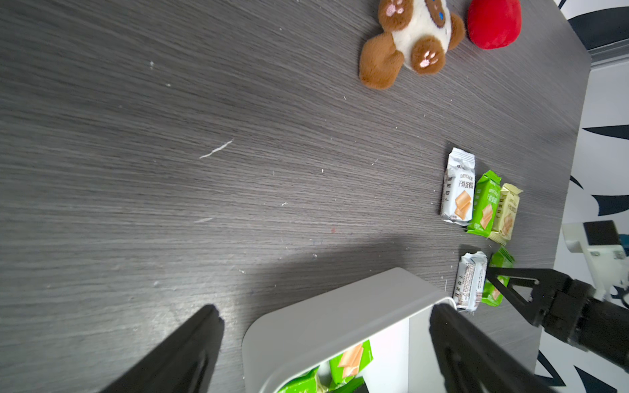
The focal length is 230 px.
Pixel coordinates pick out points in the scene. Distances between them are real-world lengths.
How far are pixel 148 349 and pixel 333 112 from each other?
0.686ft

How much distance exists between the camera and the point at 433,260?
11.12 inches

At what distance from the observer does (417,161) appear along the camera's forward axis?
0.248 metres

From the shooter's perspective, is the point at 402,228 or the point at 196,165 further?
the point at 402,228

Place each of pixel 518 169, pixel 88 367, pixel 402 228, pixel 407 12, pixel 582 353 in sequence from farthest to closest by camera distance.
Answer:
pixel 582 353 → pixel 518 169 → pixel 402 228 → pixel 407 12 → pixel 88 367

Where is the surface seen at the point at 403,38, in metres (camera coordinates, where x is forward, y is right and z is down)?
(0.189, 0.076, -0.127)

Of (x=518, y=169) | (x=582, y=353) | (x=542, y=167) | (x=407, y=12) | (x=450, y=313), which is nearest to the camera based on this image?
(x=450, y=313)

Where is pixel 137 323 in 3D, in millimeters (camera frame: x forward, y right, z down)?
(146, -113, 75)

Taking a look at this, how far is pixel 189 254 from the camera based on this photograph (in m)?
0.155

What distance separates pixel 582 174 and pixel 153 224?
0.788 m

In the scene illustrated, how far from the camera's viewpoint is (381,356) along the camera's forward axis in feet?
0.835

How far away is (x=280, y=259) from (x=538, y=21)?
517mm

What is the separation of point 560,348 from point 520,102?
21.16 inches

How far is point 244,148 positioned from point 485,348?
0.160m

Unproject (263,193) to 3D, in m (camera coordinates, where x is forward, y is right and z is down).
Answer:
(0.174, -0.039, -0.003)

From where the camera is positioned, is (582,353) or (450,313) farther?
(582,353)

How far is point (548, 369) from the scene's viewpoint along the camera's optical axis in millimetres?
517

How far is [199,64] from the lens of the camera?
145 mm

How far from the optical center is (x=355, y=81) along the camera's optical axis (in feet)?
0.657

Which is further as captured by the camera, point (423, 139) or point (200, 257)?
point (423, 139)

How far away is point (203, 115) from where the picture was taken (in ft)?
0.491

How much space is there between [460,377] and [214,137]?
172 millimetres

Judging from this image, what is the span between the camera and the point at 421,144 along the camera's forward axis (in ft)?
0.816
